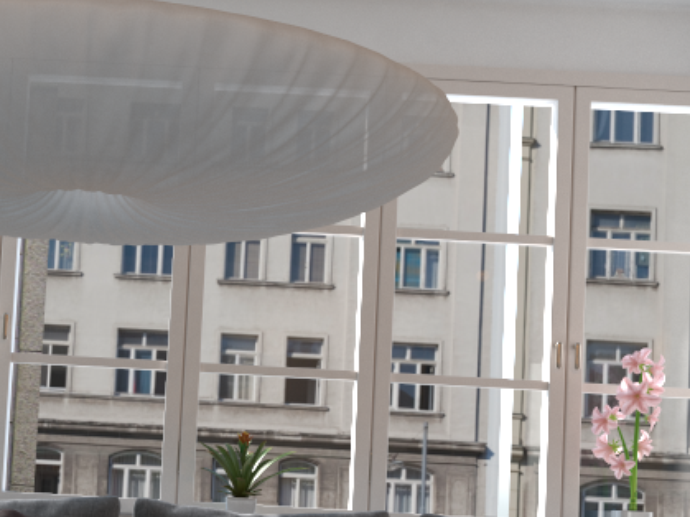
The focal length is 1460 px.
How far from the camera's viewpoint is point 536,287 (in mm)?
56139

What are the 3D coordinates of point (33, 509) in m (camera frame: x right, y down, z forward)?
(-0.98, 0.79, 4.50)

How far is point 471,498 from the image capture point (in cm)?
5725

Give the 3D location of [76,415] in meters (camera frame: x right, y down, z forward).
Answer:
(-11.35, 6.64, 60.81)

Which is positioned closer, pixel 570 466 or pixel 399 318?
pixel 570 466

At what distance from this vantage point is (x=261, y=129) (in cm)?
248

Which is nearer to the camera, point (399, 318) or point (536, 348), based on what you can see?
point (536, 348)

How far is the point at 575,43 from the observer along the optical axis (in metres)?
5.60

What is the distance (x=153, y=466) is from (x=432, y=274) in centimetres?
1390

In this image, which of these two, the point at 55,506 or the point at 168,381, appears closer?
the point at 55,506

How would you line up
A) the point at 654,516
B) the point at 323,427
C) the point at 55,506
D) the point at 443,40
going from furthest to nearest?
the point at 323,427, the point at 654,516, the point at 443,40, the point at 55,506

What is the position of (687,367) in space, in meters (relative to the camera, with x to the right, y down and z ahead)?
(12.15, 4.00, 54.10)

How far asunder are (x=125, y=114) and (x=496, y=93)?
328cm

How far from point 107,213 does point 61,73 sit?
774mm

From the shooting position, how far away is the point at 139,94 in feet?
7.72

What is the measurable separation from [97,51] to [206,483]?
58.2 m

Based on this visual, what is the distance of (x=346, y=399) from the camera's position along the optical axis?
59.2 meters

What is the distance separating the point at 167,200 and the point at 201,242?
51cm

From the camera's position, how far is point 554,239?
5.46 meters

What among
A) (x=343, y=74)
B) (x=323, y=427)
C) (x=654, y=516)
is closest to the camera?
(x=343, y=74)

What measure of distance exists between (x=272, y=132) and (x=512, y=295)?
86.6 ft

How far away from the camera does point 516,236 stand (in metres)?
5.46

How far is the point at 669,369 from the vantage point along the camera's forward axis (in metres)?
54.3
